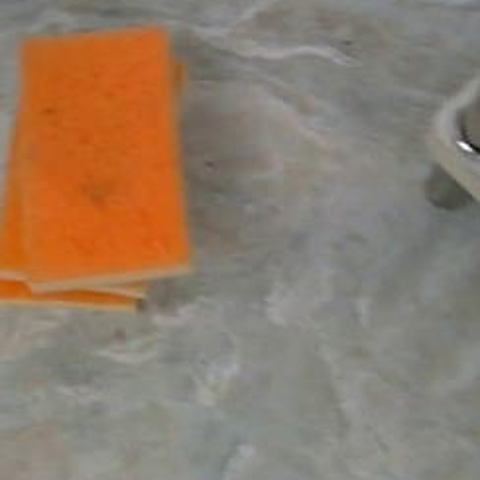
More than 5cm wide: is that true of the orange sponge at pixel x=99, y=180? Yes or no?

yes

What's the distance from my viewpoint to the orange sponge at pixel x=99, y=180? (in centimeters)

32.4cm

